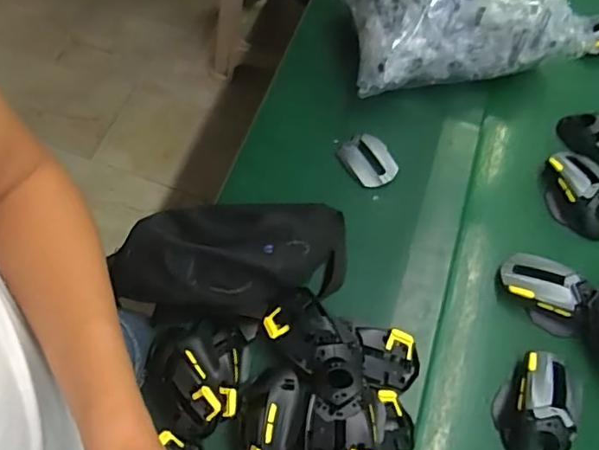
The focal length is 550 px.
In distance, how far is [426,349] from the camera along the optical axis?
62.8cm

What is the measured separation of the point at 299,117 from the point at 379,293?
10.93 inches

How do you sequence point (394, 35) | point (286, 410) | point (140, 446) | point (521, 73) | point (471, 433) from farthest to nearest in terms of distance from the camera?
1. point (521, 73)
2. point (394, 35)
3. point (471, 433)
4. point (286, 410)
5. point (140, 446)

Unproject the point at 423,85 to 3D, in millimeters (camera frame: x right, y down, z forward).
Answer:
(170, -197, 790)

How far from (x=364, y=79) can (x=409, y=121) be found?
9.0cm

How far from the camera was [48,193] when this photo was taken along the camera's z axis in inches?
14.53

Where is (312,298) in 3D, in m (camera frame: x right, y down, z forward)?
(0.012, 0.079, 0.598)

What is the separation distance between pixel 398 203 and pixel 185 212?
27.0 cm

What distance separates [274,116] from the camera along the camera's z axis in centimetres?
77.6

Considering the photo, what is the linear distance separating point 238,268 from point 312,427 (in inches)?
7.16

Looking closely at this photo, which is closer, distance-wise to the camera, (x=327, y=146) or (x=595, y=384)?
(x=595, y=384)

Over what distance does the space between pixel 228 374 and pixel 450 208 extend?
1.114 feet

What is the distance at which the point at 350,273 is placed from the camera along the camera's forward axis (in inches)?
27.05

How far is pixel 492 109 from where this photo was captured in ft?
2.769

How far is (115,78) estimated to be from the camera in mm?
1665

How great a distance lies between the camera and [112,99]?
5.368 feet

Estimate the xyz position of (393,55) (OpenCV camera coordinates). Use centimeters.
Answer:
(11.8, -21.8, 71.9)

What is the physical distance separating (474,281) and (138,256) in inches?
15.45

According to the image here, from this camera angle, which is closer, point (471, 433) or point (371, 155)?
point (471, 433)

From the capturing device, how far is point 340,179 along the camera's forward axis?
2.411 ft

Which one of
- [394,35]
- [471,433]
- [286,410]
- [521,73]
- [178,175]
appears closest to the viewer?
[286,410]

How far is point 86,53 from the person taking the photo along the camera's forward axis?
5.559 ft

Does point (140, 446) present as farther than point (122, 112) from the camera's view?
No
